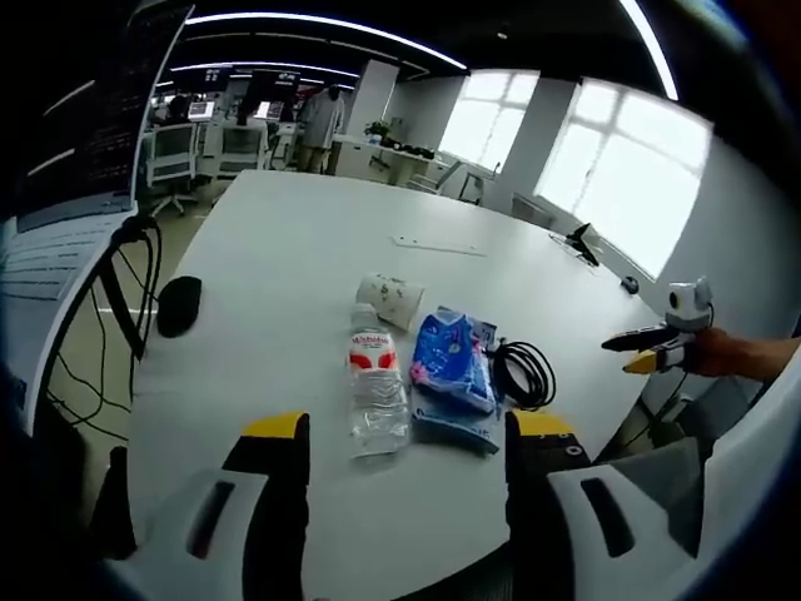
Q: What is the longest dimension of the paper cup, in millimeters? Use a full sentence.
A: Judging from the image, the paper cup is about 83 millimeters long.
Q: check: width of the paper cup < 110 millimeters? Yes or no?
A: yes
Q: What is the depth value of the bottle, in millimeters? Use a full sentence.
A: The estimated depth of the bottle from the camera is 229 millimeters.
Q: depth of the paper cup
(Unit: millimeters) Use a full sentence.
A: From the viewpoint of this photo, the paper cup is 342 millimeters away.
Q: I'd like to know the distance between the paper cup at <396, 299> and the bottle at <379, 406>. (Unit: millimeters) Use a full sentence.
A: Measured point to point, the paper cup at <396, 299> and the bottle at <379, 406> are 150 millimeters apart.
